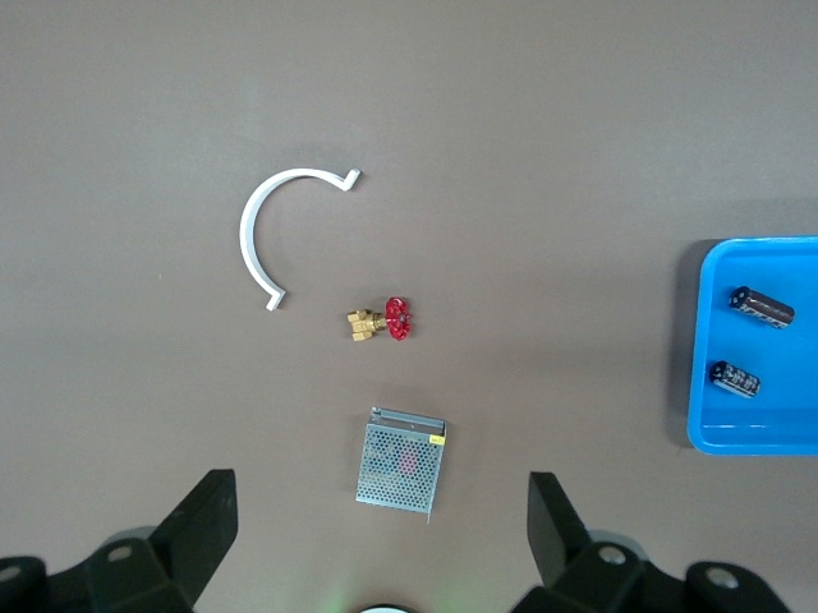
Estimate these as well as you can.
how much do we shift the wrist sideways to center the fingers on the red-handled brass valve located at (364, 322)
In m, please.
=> 0.049 m left.
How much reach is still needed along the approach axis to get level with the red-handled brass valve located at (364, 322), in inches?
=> Approximately 17.4 in.
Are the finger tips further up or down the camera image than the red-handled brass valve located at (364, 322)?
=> Down.
